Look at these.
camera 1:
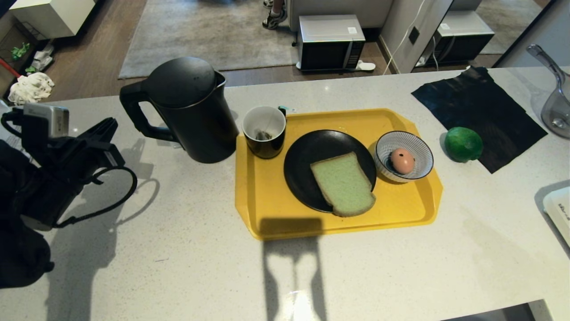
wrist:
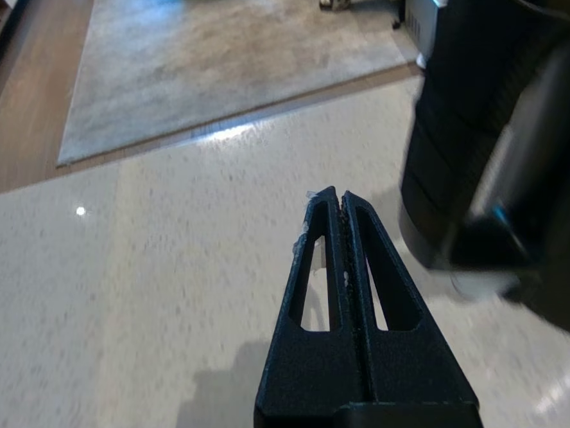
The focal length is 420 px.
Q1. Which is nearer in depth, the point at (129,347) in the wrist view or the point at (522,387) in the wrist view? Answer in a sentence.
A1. The point at (522,387) in the wrist view is closer to the camera.

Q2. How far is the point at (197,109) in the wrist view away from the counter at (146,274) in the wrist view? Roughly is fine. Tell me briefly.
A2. Close to 65 in.

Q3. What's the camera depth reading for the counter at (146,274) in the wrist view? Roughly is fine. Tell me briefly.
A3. Depth: 11 in.

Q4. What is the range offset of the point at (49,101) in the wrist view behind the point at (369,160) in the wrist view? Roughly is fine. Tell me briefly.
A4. About 72 in further away.

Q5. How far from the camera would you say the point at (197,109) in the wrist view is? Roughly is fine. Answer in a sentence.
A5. The point at (197,109) in the wrist view sits about 72 in away.

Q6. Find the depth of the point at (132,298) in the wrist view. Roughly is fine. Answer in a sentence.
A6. It's roughly 11 in from the lens.

